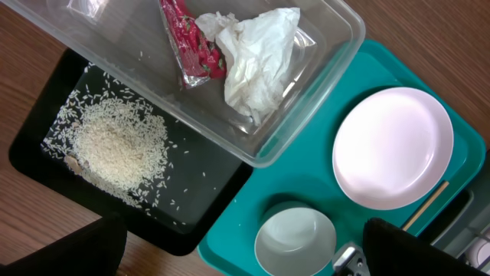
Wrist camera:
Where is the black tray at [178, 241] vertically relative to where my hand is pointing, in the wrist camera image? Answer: 23.9 cm down.
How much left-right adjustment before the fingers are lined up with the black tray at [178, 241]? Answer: 10.5 cm to the left.
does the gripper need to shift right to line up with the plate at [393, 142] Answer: Yes.
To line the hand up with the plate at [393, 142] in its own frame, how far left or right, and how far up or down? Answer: 22.9 cm to the right, 10.2 cm down.
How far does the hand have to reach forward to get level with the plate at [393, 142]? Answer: Roughly 27.1 cm.
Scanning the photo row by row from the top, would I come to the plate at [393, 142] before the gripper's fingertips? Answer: Yes.
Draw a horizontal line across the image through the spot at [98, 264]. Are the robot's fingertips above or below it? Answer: Above.
